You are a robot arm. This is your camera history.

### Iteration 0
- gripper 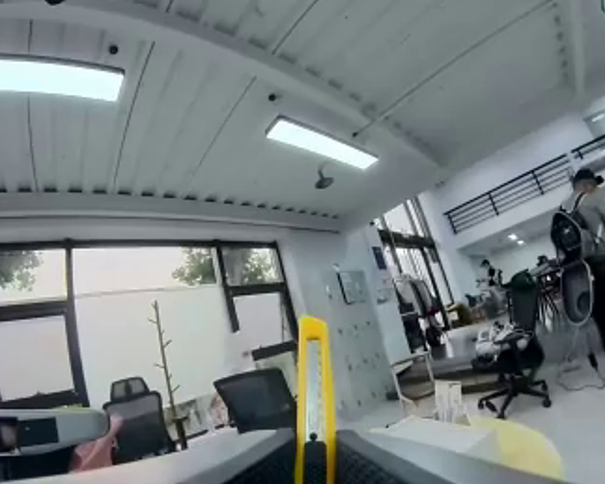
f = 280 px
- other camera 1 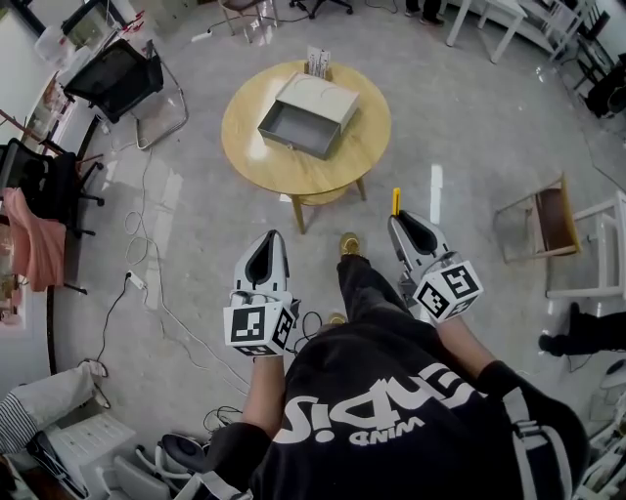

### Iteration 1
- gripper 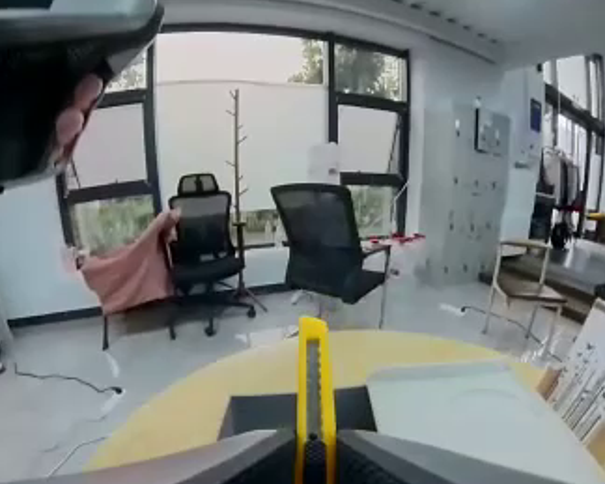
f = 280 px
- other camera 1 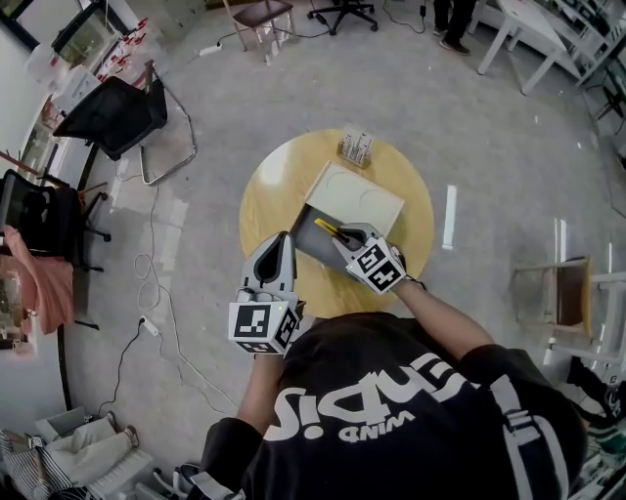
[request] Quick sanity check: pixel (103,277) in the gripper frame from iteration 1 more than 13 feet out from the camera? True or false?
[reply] false
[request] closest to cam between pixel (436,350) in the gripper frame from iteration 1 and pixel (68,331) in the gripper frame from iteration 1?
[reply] pixel (436,350) in the gripper frame from iteration 1
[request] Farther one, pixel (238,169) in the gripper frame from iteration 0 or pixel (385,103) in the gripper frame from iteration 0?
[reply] pixel (238,169) in the gripper frame from iteration 0
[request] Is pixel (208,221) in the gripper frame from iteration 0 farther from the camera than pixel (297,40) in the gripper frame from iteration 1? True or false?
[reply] true
